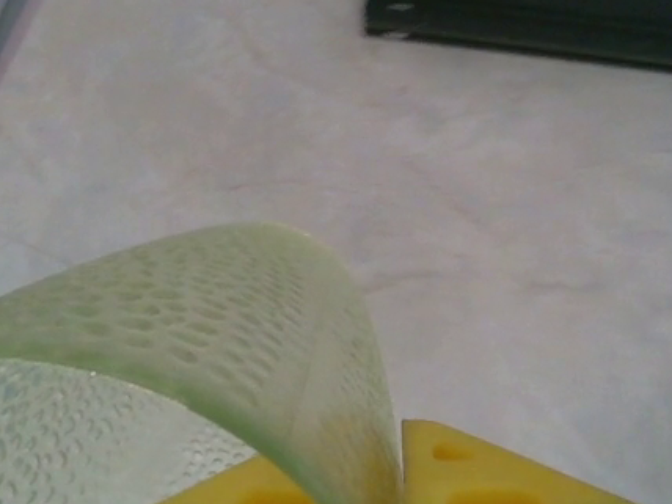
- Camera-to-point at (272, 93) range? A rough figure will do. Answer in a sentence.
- The point at (272, 93) lies at roughly 24 centimetres from the camera.
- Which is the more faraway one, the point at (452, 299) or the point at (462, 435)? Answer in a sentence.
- Comparing how far the point at (452, 299) and the point at (462, 435) are from the camera, the farther is the point at (452, 299).
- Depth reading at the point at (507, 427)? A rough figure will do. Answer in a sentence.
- The camera is separated from the point at (507, 427) by 24 centimetres.
